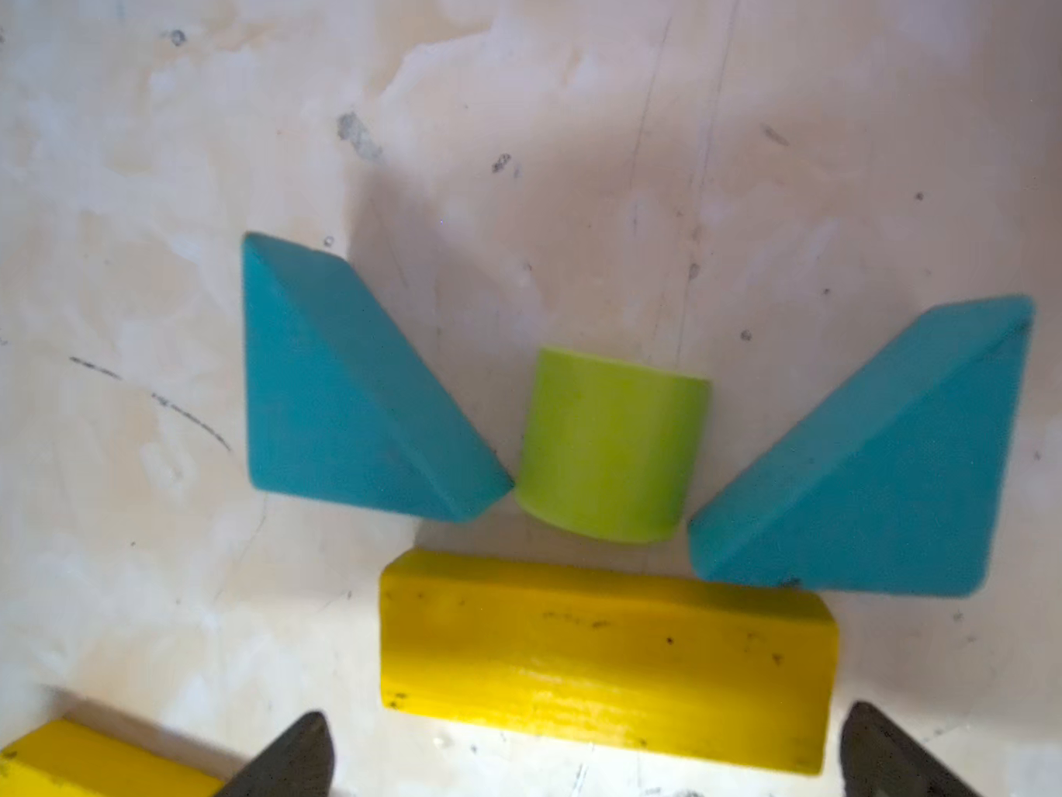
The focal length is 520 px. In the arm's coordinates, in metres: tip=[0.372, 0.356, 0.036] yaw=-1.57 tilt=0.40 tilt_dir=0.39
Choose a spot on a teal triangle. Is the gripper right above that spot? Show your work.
Teal triangle: pixel (358, 430)
Where the gripper would land: (587, 721)
Error right in the picture ≈ -0.036 m
Error up in the picture ≈ 0.055 m
Picture right, in the arm's axes = (cos(yaw), sin(yaw)) = (cos(-1.57), sin(-1.57)) = (0.001, -1.000)
Picture up, in the arm's axes = (-sin(yaw), cos(yaw)) = (1.000, 0.001)
Move = error right × picture right + error up × picture up = -0.036 × (0.001, -1.000) + 0.055 × (1.000, 0.001) = (0.055, 0.036) m
Goal = tip + move = (0.372, 0.356) + (0.055, 0.036) = (0.427, 0.392) m
Distance to move = √(0.055² + 0.036²) = 0.066 m
Lined up (within 0.02 m)? 0.066 ≥ 0.02, so no
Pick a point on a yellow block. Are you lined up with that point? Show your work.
Yellow block: pixel (674, 666)
Where the gripper would land: (587, 721)
Error right in the picture ≈ 0.017 m
Error up in the picture ≈ 0.012 m
Picture right, in the arm's axes = (cos(yaw), sin(yaw)) = (cos(-1.57), sin(-1.57)) = (0.001, -1.000)
Picture up, in the arm's axes = (-sin(yaw), cos(yaw)) = (1.000, 0.001)
Move = error right × picture right + error up × picture up = 0.017 × (0.001, -1.000) + 0.012 × (1.000, 0.001) = (0.012, -0.017) m
Goal = tip + move = (0.372, 0.356) + (0.012, -0.017) = (0.384, 0.339) m
Distance to move = √(0.012² + (-0.017)²) = 0.021 m
Lined up (within 0.02 m)? 0.021 ≥ 0.02, so no
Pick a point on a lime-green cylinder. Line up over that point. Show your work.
Lime-green cylinder: pixel (611, 436)
Where the gripper would land: (587, 721)
Error right in the picture ≈ 0.005 m
Error up in the picture ≈ 0.054 m
Picture right, in the arm's axes = (cos(yaw), sin(yaw)) = (cos(-1.57), sin(-1.57)) = (0.001, -1.000)
Picture up, in the arm's axes = (-sin(yaw), cos(yaw)) = (1.000, 0.001)
Move = error right × picture right + error up × picture up = 0.005 × (0.001, -1.000) + 0.054 × (1.000, 0.001) = (0.054, -0.005) m
Goal = tip + move = (0.372, 0.356) + (0.054, -0.005) = (0.426, 0.351) m
Distance to move = √(0.054² + (-0.005)²) = 0.054 m
Lined up before the move (within 0.02 m)? 0.054 ≥ 0.02, so no
